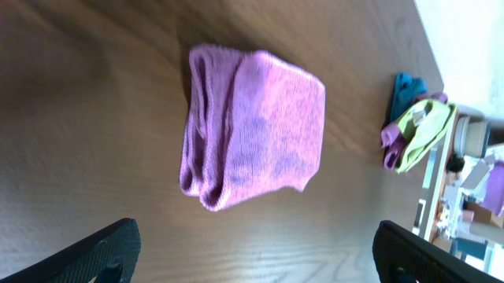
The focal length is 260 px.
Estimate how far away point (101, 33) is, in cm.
14.5
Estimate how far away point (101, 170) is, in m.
0.16
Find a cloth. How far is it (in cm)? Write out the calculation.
Position in the image: (254, 126)
Opposite edges: (247, 199), (259, 51)
Apparent size = √((259 - 247)² + (199 - 51)²) = 148 px
True size ≈ 10.2 cm
Depth = focal length · true size / apparent size = 260 · 10.2 / 148 = 17.9 cm
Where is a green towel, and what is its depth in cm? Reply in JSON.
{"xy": [422, 134], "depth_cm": 48.8}
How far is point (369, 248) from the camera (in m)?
0.56
